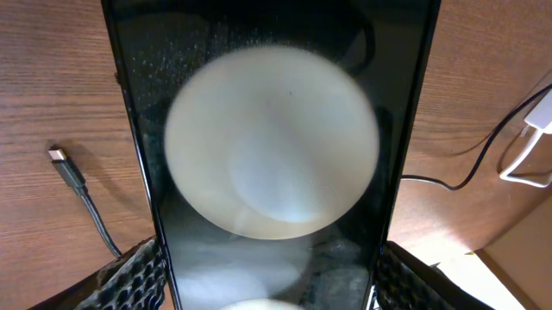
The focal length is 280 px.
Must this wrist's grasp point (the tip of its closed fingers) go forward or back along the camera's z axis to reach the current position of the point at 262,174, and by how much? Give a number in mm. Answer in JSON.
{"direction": "back", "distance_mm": 21}

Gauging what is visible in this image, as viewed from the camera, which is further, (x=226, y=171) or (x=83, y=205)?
(x=83, y=205)

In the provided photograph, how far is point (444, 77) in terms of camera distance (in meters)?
0.239

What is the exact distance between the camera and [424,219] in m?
0.437

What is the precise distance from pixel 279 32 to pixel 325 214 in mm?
50

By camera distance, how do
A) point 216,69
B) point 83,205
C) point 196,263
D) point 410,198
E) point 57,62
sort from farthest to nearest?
point 410,198 > point 83,205 > point 57,62 > point 196,263 > point 216,69

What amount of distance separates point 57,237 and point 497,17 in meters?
0.368

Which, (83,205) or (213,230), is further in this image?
(83,205)

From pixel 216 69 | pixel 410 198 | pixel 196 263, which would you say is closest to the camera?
pixel 216 69

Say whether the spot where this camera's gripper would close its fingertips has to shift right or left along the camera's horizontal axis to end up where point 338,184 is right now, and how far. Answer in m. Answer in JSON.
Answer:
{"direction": "right", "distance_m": 0.018}

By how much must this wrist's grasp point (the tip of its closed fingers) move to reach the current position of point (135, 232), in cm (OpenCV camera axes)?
(-11.1, 2.8, 12.7)

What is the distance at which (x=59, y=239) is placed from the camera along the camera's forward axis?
0.199 meters

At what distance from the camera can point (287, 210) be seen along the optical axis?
0.079 meters

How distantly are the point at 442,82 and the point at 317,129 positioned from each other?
22.5 cm

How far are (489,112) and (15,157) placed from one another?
407mm

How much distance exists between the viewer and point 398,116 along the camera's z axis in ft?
0.229

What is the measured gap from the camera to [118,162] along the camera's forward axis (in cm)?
17.7

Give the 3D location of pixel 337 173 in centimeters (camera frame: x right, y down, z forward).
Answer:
(1.6, 0.5, 7.4)

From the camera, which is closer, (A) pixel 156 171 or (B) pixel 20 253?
(A) pixel 156 171

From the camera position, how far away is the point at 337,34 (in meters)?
0.060

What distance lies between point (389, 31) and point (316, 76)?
18 millimetres

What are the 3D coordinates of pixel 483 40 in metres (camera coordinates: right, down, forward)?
(0.170, -0.094, 0.227)

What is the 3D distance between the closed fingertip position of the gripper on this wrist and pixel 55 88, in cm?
13.5

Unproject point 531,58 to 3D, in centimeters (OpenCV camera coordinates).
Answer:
(24.5, -9.4, 26.6)

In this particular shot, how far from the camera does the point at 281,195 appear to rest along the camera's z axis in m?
0.077

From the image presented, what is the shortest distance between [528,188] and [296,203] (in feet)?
2.171

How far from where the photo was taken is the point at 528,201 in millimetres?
591
